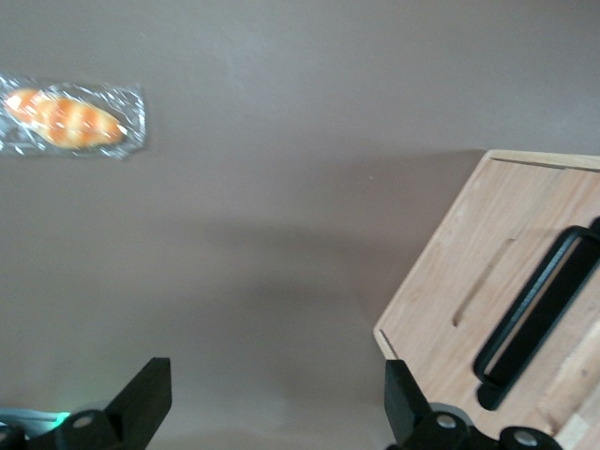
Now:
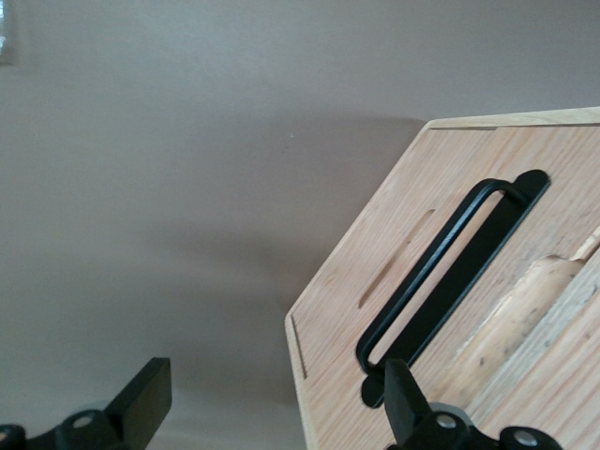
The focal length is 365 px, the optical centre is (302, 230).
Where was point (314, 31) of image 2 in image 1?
[384, 87]
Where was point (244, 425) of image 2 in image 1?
[341, 425]
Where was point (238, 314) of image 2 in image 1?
[332, 331]
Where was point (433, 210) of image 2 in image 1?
[512, 240]
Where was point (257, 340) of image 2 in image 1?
[349, 352]
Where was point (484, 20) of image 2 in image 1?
[533, 55]
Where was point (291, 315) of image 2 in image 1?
[379, 328]
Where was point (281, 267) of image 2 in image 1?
[367, 288]
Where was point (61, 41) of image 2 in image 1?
[182, 126]
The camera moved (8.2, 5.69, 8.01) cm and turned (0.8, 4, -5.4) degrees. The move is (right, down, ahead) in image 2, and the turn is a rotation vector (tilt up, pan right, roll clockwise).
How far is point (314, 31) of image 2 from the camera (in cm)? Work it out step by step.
In image 1: (384, 87)
Lens distortion: small
Corrected for the turn = (384, 87) rotated by (-0.8, -4, 5.4) degrees = (370, 102)
Parallax in y = 102 - 31 = 71 px
Pixels from centre = 102 - 230 = -128 px
Depth = (focal length * move down - pixels from centre * move ahead) / parallax = (365 * 5.69 - (-128) * 8.01) / 71 = (2076.85 - (-1025.28)) / 71 = 3102.13 / 71 = 43.7 cm
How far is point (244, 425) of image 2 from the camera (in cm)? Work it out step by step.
In image 1: (341, 425)
Lens distortion: small
Corrected for the turn = (341, 425) rotated by (-0.8, -4, 5.4) degrees = (297, 433)
Parallax in x = 297 - 244 = 53 px
Pixels from centre = 297 - 302 = -5 px
Depth = (focal length * move right - pixels from centre * move ahead) / parallax = (365 * 8.2 - (-5) * 8.01) / 53 = (2993 - (-40.05)) / 53 = 3033.05 / 53 = 57.2 cm
